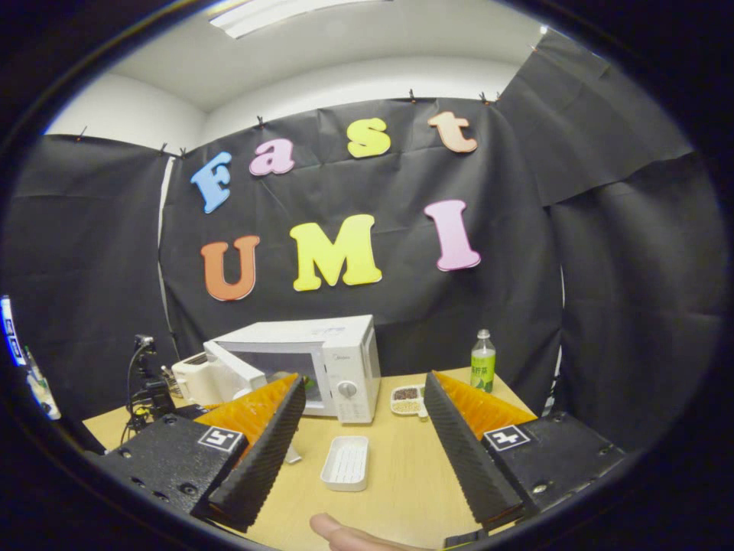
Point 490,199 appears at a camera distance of 85.4 centimeters.
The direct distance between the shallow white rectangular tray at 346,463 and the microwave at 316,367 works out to 25.7 centimeters.
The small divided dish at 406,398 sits 58.1 centimeters from the camera.
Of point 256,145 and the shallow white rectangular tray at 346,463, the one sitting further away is point 256,145.
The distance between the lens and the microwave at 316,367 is 51.0 centimeters.
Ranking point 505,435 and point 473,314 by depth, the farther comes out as point 473,314.
